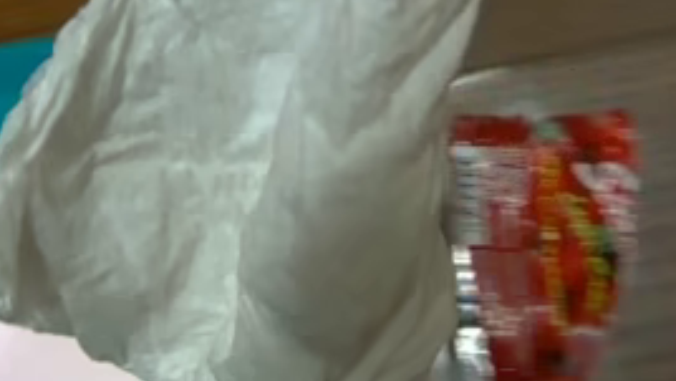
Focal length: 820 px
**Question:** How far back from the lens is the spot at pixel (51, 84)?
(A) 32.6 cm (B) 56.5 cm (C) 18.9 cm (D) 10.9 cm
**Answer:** D

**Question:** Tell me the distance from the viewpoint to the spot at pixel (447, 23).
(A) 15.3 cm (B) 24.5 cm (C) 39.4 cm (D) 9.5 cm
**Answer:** D

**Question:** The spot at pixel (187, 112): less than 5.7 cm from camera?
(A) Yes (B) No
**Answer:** B

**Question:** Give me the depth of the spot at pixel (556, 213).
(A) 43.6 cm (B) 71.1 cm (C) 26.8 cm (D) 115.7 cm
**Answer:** C

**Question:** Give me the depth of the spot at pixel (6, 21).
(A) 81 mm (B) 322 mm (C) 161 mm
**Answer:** B

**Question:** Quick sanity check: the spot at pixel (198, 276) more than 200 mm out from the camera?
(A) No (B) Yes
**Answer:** A

